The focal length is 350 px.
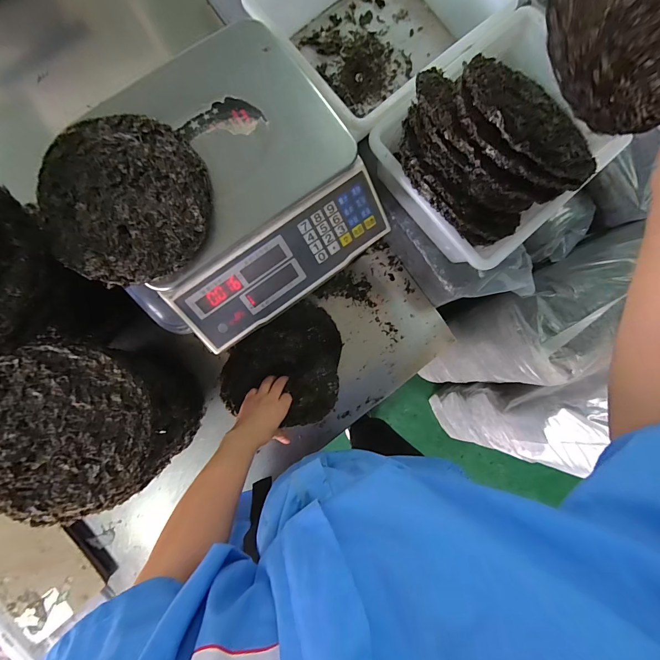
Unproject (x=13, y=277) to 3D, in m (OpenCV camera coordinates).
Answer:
(-0.354, -0.059, 0.391)

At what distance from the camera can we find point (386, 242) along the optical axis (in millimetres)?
749

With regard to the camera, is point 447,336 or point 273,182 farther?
point 447,336

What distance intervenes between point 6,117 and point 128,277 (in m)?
0.834

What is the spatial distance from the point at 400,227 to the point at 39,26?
95.8 cm

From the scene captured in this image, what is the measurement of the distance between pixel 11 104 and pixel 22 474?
0.936m

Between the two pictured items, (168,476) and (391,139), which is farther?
(168,476)

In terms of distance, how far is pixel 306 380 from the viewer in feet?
2.288

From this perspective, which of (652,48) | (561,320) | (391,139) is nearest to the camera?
(652,48)

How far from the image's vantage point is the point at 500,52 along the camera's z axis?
619mm

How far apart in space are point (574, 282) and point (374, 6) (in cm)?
62.3

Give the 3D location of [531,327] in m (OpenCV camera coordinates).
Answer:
(0.335, -0.004, 0.583)

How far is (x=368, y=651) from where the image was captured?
0.167 metres

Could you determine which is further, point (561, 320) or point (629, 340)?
point (561, 320)

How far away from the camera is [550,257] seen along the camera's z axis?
699 mm

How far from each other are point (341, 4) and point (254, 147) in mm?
425

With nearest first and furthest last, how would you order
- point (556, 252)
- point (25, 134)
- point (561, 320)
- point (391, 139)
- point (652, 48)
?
point (652, 48) → point (391, 139) → point (561, 320) → point (556, 252) → point (25, 134)

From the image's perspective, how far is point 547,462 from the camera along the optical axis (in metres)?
0.756

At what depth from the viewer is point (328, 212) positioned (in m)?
0.494

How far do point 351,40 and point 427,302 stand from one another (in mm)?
515

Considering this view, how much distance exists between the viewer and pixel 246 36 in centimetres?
46.1

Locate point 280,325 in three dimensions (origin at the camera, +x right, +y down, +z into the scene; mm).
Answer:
(-100, -10, 710)

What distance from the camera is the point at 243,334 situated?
518 mm
